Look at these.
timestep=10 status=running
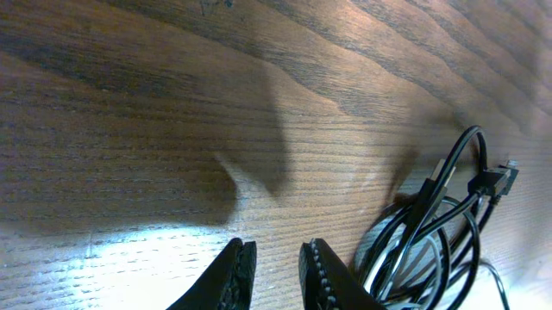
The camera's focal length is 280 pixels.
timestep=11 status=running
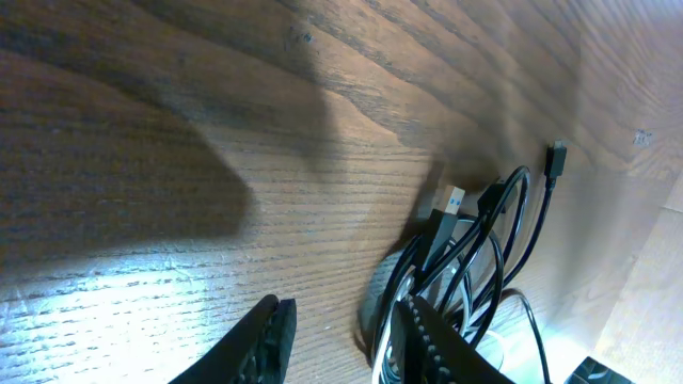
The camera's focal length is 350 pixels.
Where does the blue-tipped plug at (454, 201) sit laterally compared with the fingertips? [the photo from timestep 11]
5.2 cm to the right.
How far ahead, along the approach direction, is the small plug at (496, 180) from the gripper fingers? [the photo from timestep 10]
7.1 cm.
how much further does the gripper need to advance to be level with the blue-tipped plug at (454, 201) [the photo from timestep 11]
7.2 cm.
